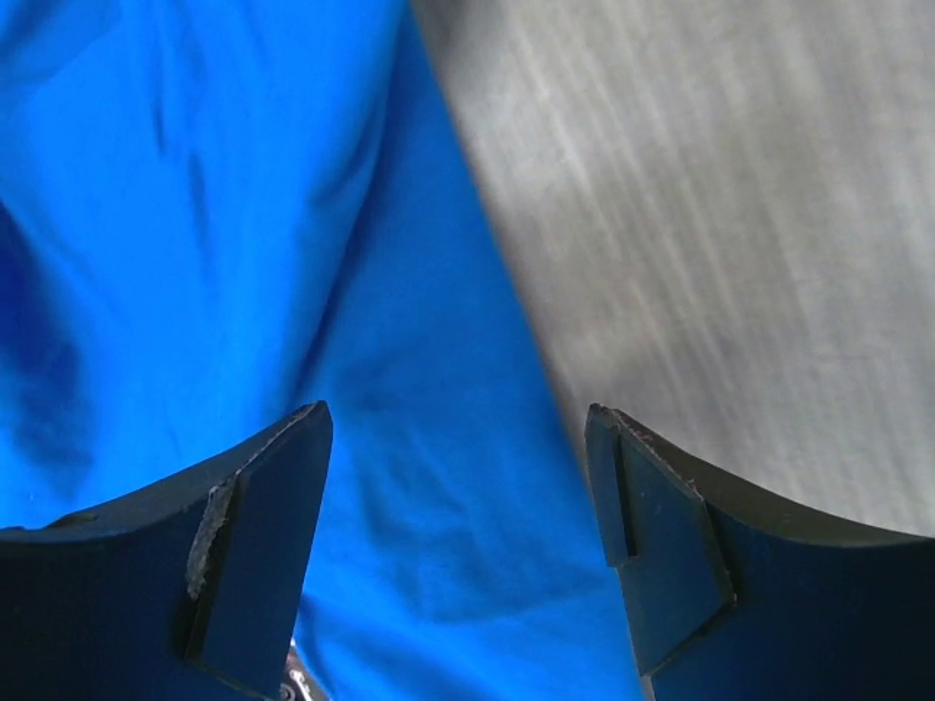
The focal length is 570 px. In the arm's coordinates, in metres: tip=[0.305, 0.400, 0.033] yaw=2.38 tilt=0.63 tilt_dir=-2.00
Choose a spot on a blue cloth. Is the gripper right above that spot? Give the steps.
Blue cloth: at (212, 208)
Where the gripper would land: (462, 413)
Gap right in the image ≈ -0.067 m
Gap up in the image ≈ 0.052 m
Image right, in the arm's axes = (cos(yaw), sin(yaw)) = (cos(2.38), sin(2.38)) = (-0.724, 0.690)
Image up, in the arm's axes = (-sin(yaw), cos(yaw)) = (-0.690, -0.724)
Move = gap right · image right + gap up · image up = -0.067 · (-0.724, 0.690) + 0.052 · (-0.690, -0.724) = (0.013, -0.084) m
New position = tip + move = (0.305, 0.400) + (0.013, -0.084) = (0.318, 0.316) m
Distance to move = √(0.013² + (-0.084)²) = 0.085 m
Lined up (within 0.02 m)? 0.085 ≥ 0.02, so no
